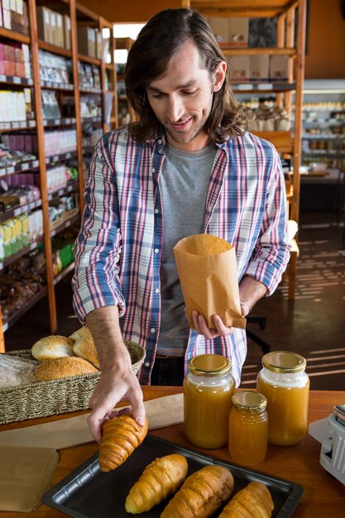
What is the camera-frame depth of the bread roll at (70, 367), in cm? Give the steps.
Opposite edges: (35, 378), (97, 368)
Physical span parallel to the image plane ~ 16.3 cm
Span in pixels = sqrt((97 - 35)**2 + (378 - 368)**2) = 63 px
Focal length ~ 540 px
Depth = focal length * physical span / span in pixels = 540 * 16.3 / 63 = 139.7 cm
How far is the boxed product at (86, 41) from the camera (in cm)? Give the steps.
Opposite edges: (85, 25), (85, 55)
Physical span parallel to the image plane ~ 33.5 cm
Span in pixels = 55 - 25 = 30 px
Depth = focal length * physical span / span in pixels = 540 * 33.5 / 30 = 603.0 cm
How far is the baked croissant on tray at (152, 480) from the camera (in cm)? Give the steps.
Opposite edges: (182, 455), (130, 513)
Physical span parallel to the image plane ~ 14.7 cm
Span in pixels = sqrt((182 - 130)**2 + (513 - 455)**2) = 78 px
Depth = focal length * physical span / span in pixels = 540 * 14.7 / 78 = 101.8 cm
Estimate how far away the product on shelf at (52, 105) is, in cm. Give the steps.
Opposite edges: (50, 90), (52, 119)
Physical span parallel to the image plane ~ 25.6 cm
Span in pixels = sqrt((52 - 50)**2 + (119 - 90)**2) = 29 px
Depth = focal length * physical span / span in pixels = 540 * 25.6 / 29 = 476.7 cm
